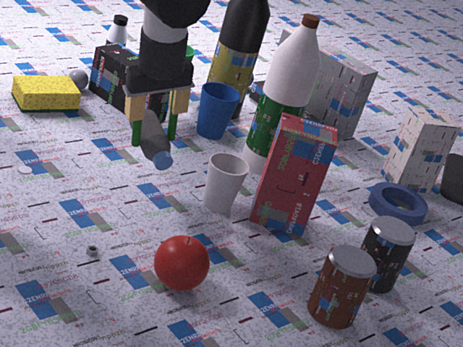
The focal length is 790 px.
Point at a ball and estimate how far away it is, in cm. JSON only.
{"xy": [79, 79], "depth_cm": 155.9}
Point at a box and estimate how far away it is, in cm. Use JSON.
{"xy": [420, 149], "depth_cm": 154.0}
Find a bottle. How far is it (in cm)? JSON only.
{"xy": [284, 90], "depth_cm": 140.4}
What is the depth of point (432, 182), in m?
1.602
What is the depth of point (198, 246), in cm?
113.2
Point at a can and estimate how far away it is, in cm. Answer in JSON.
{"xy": [388, 250], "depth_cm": 122.5}
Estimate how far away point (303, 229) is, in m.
1.349
